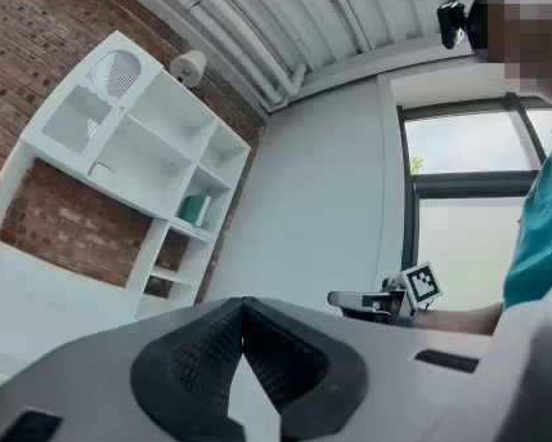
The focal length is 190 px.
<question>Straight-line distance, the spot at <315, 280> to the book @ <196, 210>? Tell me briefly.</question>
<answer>They're about 70.6 centimetres apart.</answer>
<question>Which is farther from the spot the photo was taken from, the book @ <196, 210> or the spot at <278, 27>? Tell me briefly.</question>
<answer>The spot at <278, 27> lies farther out.</answer>
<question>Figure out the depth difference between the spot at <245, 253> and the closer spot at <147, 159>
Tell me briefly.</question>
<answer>42.3 centimetres.</answer>
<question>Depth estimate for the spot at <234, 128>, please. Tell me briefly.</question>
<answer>About 151.4 centimetres from the camera.</answer>
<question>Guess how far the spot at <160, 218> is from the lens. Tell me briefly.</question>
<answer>It's 83.4 centimetres away.</answer>
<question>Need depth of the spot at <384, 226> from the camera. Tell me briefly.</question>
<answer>Its depth is about 90.3 centimetres.</answer>
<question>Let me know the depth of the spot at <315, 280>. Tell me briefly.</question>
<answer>That's 99.2 centimetres.</answer>
